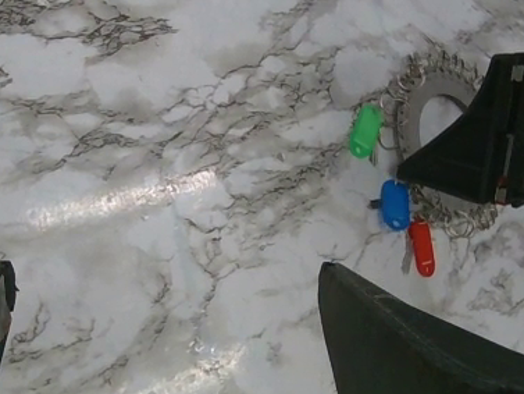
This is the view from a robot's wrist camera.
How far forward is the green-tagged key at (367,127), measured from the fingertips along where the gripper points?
25.0 cm

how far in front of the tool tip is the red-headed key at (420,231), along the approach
19.1 cm

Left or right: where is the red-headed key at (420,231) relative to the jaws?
right

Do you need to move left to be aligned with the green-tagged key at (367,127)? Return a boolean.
false

